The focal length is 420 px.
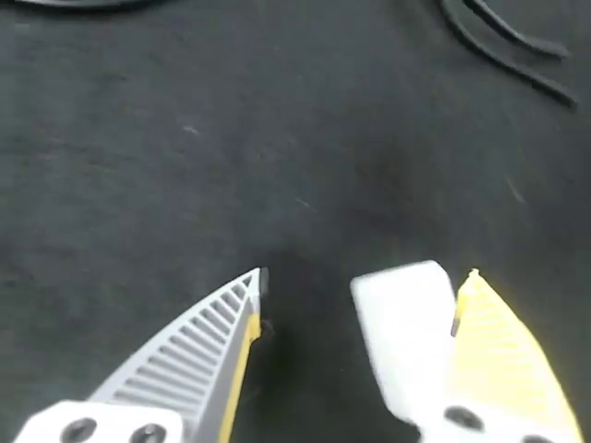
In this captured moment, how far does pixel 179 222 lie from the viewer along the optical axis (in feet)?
0.511

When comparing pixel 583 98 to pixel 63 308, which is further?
pixel 583 98

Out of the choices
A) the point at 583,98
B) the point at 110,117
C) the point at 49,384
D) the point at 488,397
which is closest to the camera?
the point at 488,397

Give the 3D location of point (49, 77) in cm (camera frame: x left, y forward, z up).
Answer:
(8.7, 15.4, 5.2)

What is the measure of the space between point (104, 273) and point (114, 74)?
3.01 inches

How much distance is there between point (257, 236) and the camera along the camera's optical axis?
163 mm

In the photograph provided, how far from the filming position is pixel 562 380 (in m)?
0.189

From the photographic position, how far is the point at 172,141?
0.532 ft

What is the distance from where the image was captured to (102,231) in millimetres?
147

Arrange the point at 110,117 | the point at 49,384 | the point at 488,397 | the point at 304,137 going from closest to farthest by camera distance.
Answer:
the point at 488,397 → the point at 49,384 → the point at 110,117 → the point at 304,137

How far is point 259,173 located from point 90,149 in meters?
0.063

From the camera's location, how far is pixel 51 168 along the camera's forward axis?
0.147m

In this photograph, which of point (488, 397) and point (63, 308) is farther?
point (63, 308)

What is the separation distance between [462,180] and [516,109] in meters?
0.057

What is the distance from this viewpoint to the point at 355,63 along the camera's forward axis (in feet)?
0.643

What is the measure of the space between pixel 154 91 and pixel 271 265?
82mm

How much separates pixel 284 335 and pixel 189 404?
0.264 ft

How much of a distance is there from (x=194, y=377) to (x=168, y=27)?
0.144 m

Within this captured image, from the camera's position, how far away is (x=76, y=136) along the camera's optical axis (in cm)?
15.2

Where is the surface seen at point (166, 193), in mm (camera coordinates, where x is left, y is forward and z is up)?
(44, 157, 10)

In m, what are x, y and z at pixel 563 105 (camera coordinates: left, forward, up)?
(-0.153, 0.230, 0.062)

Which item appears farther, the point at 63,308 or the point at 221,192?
the point at 221,192

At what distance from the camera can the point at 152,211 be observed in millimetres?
154
